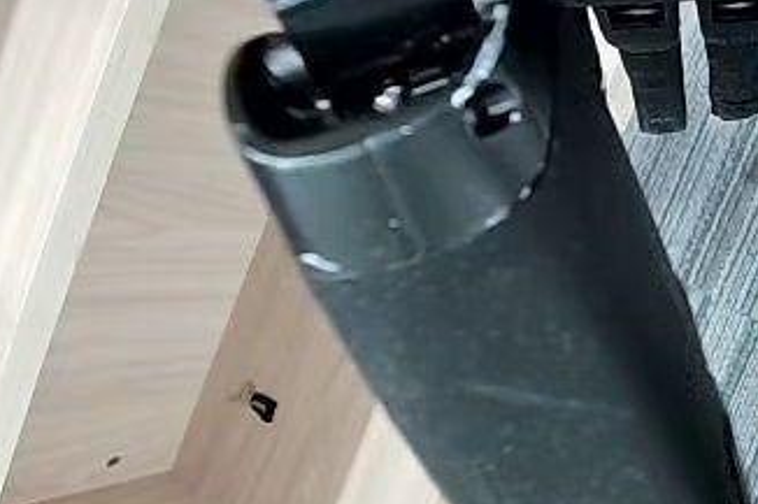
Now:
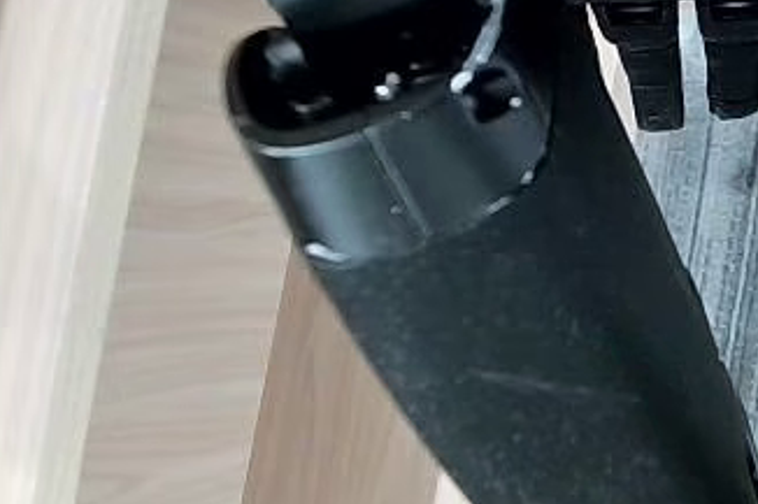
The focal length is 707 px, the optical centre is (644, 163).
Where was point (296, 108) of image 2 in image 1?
on the gripper
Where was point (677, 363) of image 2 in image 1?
on the gripper
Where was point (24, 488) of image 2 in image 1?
[67, 166]
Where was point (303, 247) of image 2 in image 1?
on the gripper
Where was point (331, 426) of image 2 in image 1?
hidden
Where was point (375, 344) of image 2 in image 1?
on the gripper
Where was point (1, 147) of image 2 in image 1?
out of view
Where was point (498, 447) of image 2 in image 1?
on the gripper
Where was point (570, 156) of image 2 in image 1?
on the gripper
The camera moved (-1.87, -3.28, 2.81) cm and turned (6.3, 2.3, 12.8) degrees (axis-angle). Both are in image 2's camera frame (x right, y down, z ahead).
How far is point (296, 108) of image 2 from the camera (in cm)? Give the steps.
In image 1: it moves with the camera, so can't triangulate
Estimated depth ≈ 7.0 cm
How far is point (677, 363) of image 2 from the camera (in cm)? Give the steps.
In image 1: it moves with the camera, so can't triangulate
Estimated depth ≈ 8.7 cm
